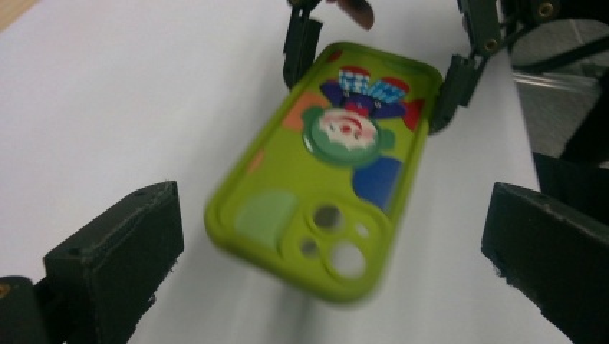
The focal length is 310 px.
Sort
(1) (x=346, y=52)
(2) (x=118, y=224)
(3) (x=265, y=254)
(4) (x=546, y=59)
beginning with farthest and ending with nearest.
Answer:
(4) (x=546, y=59) > (1) (x=346, y=52) > (3) (x=265, y=254) > (2) (x=118, y=224)

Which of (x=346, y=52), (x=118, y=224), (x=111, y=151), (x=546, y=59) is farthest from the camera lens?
(x=546, y=59)

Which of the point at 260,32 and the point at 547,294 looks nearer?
the point at 547,294

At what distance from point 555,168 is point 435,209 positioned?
217 mm

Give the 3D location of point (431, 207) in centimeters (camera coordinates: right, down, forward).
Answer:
(9.0, 2.5, 21.7)

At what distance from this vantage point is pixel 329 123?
154mm

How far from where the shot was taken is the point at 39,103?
10.03 inches

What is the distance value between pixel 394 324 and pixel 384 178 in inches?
3.70

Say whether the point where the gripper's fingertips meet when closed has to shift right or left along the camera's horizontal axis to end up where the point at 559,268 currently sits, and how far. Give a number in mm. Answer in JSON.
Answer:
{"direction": "right", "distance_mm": 46}

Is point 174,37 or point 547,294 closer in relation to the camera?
point 547,294

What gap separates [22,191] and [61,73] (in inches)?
4.77

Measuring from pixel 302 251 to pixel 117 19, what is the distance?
1.113 feet

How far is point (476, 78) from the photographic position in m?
0.147

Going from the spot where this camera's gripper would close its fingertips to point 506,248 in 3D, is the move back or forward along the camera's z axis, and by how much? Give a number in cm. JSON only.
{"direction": "back", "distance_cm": 3.1}

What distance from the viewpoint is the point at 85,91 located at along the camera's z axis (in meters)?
0.264

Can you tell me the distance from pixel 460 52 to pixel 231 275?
0.300 meters

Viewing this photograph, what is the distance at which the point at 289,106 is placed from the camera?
16.0 centimetres

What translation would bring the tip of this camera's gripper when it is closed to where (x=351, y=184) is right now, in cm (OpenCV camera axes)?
(1.0, -0.1, 2.1)

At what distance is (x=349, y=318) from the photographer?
0.176 meters

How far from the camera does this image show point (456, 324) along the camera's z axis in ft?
0.580

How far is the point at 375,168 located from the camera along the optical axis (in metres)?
0.140

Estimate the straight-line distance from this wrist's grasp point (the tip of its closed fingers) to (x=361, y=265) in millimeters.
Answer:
30

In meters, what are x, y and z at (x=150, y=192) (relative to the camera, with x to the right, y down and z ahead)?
(-0.039, 0.006, 0.079)

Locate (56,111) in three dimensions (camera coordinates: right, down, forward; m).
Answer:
(-0.201, -0.049, 0.252)

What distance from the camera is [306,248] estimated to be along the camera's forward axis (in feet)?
0.377

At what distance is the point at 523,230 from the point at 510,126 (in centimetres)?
22.8

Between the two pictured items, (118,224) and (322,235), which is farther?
(322,235)
